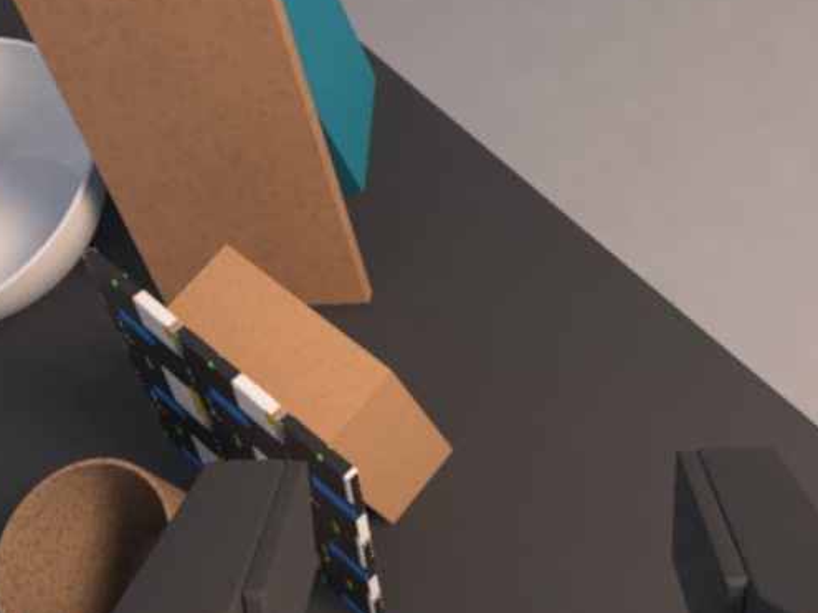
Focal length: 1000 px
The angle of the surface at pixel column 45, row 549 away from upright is 0°.
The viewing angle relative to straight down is 28°.
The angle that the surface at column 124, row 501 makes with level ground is 89°.
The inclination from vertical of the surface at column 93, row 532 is 2°.
